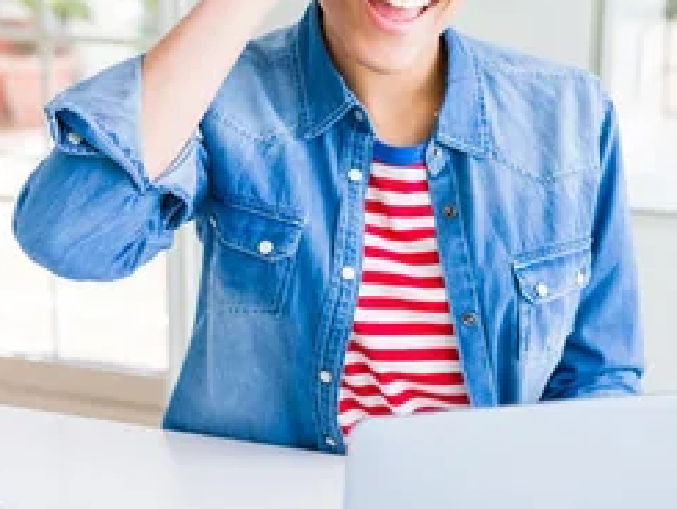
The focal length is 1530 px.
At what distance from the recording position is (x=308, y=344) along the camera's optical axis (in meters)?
1.48

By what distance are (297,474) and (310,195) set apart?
276 millimetres

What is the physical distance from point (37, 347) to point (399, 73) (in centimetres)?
212

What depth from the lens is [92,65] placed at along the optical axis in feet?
11.2

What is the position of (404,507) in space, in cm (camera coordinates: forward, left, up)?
(95, -4, -16)

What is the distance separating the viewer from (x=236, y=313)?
4.96 feet

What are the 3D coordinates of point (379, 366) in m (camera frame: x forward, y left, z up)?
(1.49, -0.04, -0.11)

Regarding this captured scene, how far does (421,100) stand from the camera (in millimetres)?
1540

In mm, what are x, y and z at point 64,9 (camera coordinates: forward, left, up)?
(3885, 699, 625)

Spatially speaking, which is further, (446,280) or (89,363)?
(89,363)

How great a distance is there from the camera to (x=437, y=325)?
1.48m

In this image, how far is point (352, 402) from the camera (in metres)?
1.50

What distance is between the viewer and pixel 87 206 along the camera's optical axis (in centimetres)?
133

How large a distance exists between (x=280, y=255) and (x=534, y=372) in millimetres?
276

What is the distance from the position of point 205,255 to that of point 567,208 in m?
0.37

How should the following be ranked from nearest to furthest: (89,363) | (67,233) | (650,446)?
(650,446), (67,233), (89,363)

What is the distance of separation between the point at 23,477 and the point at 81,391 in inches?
79.2

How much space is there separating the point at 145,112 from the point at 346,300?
28 centimetres

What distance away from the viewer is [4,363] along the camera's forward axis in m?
3.39

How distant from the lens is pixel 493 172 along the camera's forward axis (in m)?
1.49

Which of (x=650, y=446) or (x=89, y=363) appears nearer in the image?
(x=650, y=446)

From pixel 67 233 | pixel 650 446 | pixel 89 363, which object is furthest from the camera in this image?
pixel 89 363
